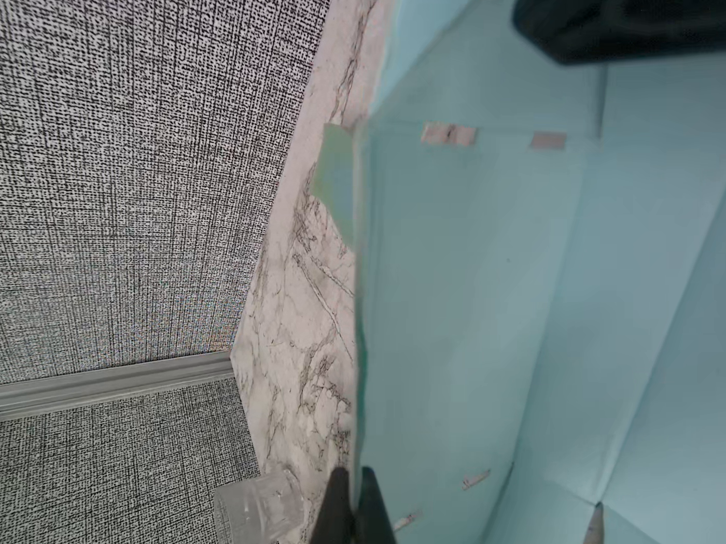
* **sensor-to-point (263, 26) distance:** 0.359 m
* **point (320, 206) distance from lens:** 0.357 m
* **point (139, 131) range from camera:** 0.374 m
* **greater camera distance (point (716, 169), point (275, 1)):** point (275, 1)
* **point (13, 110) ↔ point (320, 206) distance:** 0.293 m
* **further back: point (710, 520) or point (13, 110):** point (13, 110)
